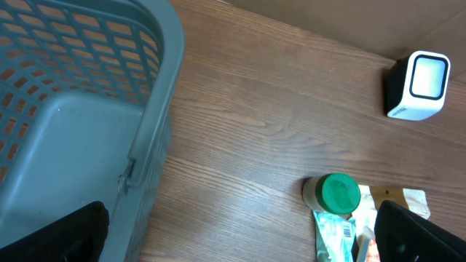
[request] Estimate the camera's range to the grey basket.
[reply] Looks like 0.289 m.
[request] I need the width of the jar.
[reply] That'd be about 0.060 m.
[request] Check the length of the jar.
[reply] Best guess, 0.098 m.
